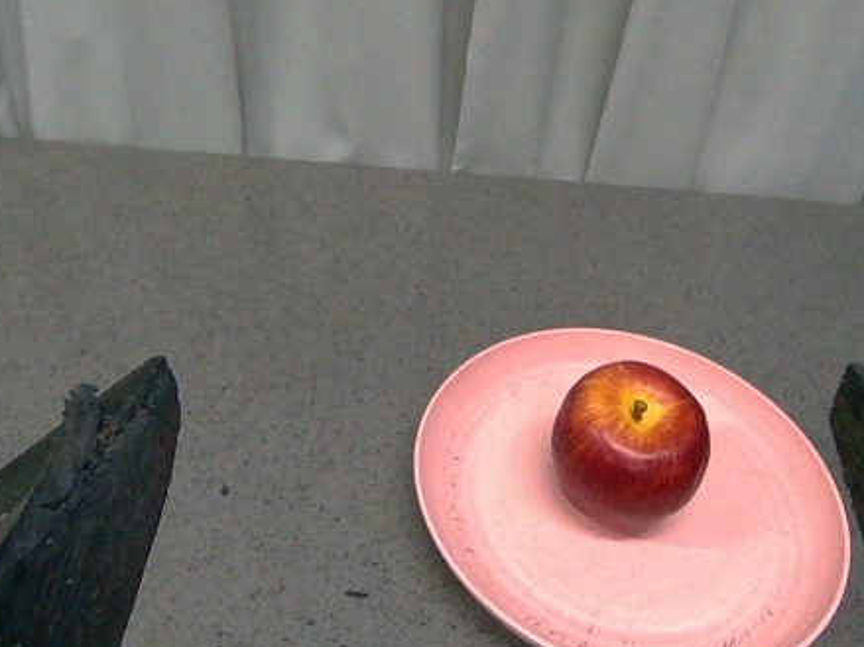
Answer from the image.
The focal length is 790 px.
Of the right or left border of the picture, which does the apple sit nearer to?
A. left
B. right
B. right
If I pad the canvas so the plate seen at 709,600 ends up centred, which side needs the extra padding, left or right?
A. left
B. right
B. right
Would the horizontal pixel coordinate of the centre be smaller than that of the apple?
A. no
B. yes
B. yes
